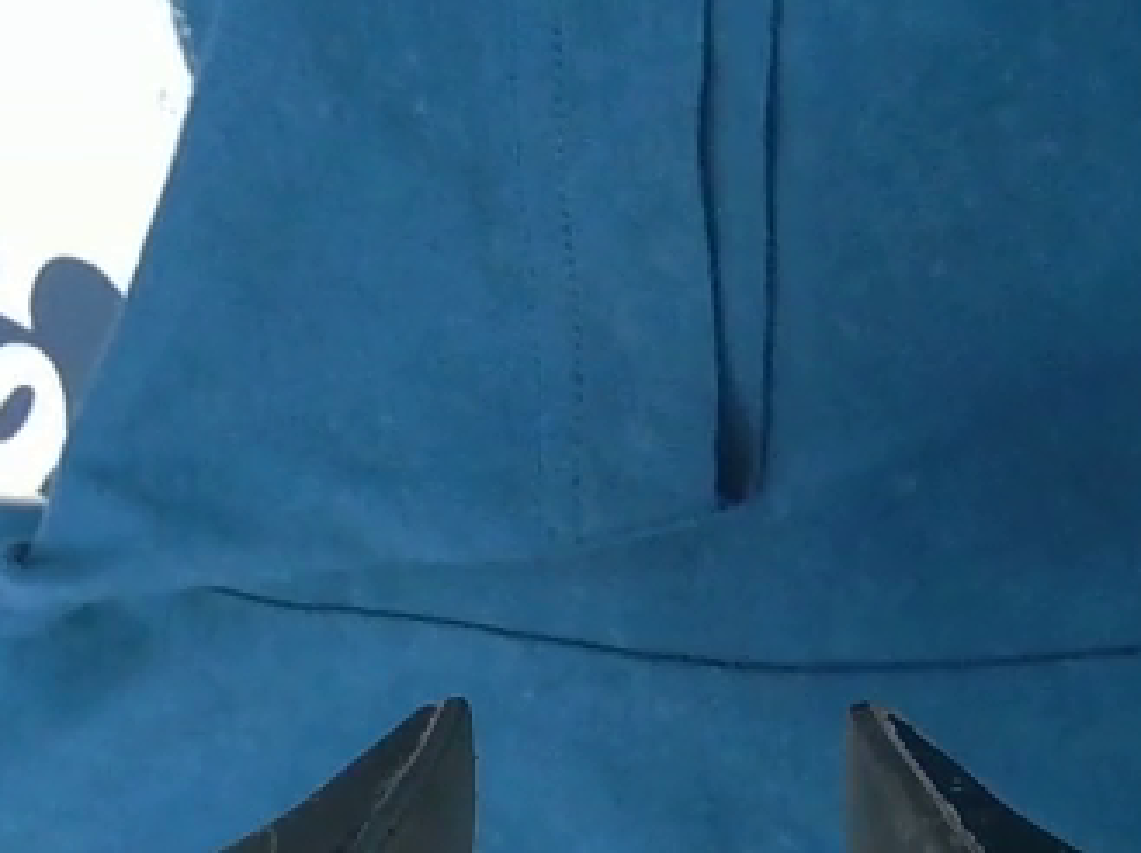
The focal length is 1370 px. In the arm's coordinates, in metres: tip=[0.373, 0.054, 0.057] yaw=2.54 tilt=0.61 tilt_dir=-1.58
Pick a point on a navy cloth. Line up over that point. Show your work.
Navy cloth: at (719, 296)
Where the gripper would land: (760, 608)
Gap right in the image ≈ -0.007 m
Gap up in the image ≈ 0.041 m
Image right, in the arm's axes = (cos(yaw), sin(yaw)) = (cos(2.54), sin(2.54)) = (-0.824, 0.566)
Image up, in the arm's axes = (-sin(yaw), cos(yaw)) = (-0.566, -0.824)
Move = gap right × image right + gap up × image up = -0.007 × (-0.824, 0.566) + 0.041 × (-0.566, -0.824) = (-0.017, -0.038) m
New position = tip + move = (0.373, 0.054) + (-0.017, -0.038) = (0.356, 0.016) m
Distance to move = √((-0.017)² + (-0.038)²) = 0.042 m
Lined up before moving (within 0.02 m)? 0.042 ≥ 0.02, so no
